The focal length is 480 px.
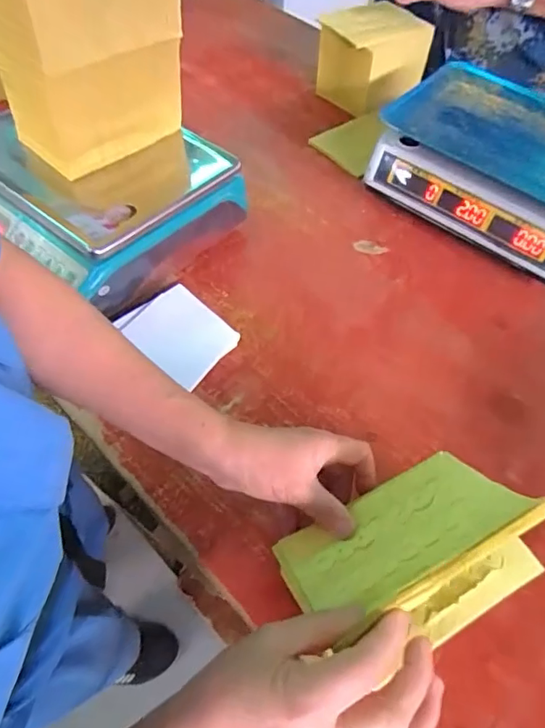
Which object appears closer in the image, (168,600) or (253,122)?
(253,122)

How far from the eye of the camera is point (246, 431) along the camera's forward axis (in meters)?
0.361

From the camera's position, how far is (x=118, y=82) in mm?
525

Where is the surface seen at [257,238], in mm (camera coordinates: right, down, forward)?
(-21, -167, 669)

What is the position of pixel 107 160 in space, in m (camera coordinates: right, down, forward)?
(-0.190, -0.230, 0.574)

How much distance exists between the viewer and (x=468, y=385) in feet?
1.827

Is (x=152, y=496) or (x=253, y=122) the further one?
(x=253, y=122)

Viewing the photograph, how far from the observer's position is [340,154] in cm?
78.9

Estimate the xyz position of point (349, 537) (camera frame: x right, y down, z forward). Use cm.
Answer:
(5.9, 13.4, 35.5)

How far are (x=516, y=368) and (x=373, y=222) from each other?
0.287 metres

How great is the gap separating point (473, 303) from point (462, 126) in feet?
0.880

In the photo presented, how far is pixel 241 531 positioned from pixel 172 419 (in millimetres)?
149

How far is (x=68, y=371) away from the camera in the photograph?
34.8 centimetres

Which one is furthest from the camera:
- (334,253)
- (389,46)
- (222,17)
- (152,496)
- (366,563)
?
(222,17)

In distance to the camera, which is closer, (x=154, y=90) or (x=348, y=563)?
(x=348, y=563)

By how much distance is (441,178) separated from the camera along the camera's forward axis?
26.01 inches

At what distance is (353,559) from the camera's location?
1.108 feet

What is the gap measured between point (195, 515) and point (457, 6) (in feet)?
2.801

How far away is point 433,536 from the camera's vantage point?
32.9cm

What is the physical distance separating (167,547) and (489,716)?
0.686 meters

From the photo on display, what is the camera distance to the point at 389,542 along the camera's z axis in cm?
34.0

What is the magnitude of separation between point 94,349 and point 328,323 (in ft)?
1.037

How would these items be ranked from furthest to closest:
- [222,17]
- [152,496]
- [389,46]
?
[222,17], [389,46], [152,496]
